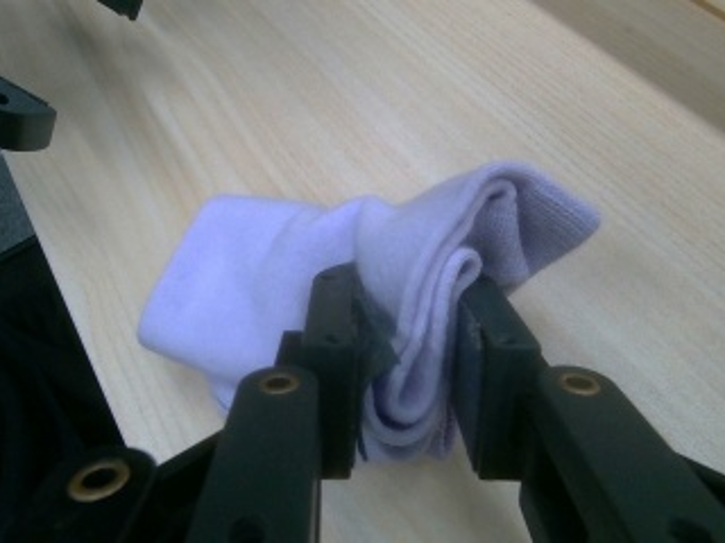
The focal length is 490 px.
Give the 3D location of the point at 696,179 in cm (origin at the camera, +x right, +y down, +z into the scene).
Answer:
(8.7, -2.4, 12.9)

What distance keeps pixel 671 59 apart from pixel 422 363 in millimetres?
124

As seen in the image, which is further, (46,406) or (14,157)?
(46,406)

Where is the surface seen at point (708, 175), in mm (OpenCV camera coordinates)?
(89, -25, 129)

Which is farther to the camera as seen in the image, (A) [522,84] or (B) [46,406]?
(B) [46,406]

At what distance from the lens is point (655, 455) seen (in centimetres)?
5.5

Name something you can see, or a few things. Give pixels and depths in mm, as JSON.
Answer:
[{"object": "rolled white sock", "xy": [372, 281], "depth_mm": 88}]

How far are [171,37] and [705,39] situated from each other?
17.7 cm

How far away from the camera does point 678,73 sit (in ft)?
0.460

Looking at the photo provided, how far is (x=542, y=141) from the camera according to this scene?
0.461ft

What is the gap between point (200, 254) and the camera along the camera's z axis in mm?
102

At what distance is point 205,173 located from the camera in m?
0.158

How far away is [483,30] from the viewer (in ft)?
0.519

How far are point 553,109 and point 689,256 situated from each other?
0.054 meters

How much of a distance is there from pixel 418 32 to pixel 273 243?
10.4 cm

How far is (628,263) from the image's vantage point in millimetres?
124

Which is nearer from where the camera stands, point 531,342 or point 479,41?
point 531,342

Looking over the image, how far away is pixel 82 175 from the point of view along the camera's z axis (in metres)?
0.167
